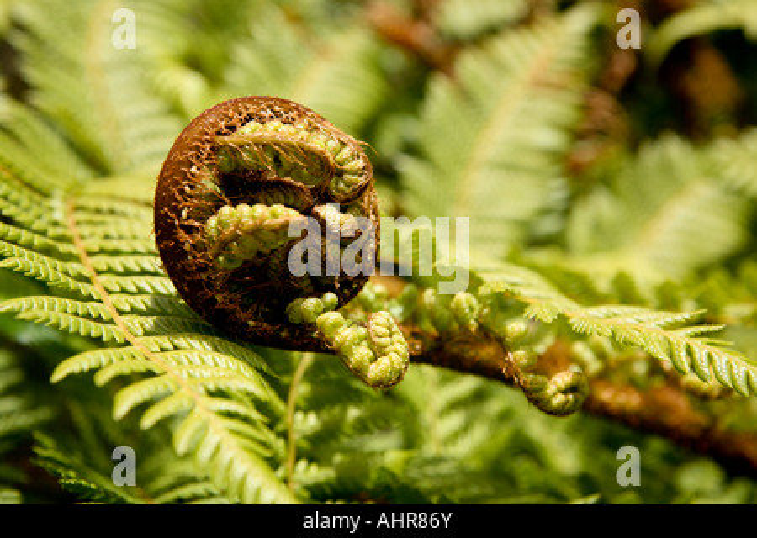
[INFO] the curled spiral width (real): 2 inches.
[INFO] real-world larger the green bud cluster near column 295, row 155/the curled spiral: The curled spiral.
